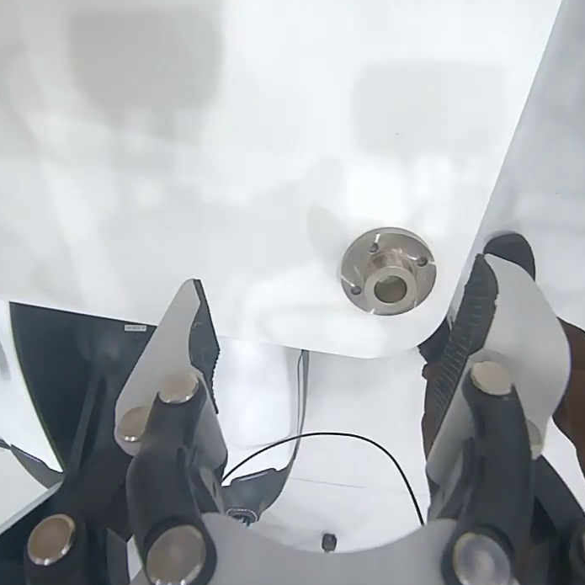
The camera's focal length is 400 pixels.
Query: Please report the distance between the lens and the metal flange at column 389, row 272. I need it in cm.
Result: About 22.3 centimetres
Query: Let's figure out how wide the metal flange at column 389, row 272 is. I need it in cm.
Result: About 5.7 centimetres
